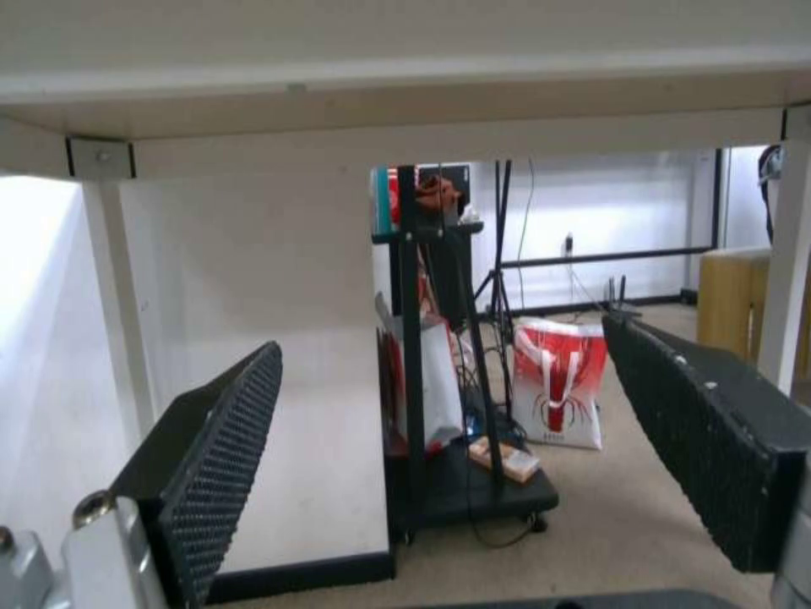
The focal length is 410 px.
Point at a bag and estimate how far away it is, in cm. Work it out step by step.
Location: (558, 362)
Endpoints: (513, 380), (598, 385)
Size in pixels = sqrt((598 - 513)**2 + (385 - 380)**2) = 85 px
Physical size ~ 26.4 cm
Distance from the camera = focal length * physical size / size in pixels = 410 * 26.4 / 85 = 127.3 cm
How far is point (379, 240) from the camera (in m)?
0.981
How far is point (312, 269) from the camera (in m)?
0.812
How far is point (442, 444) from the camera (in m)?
1.194
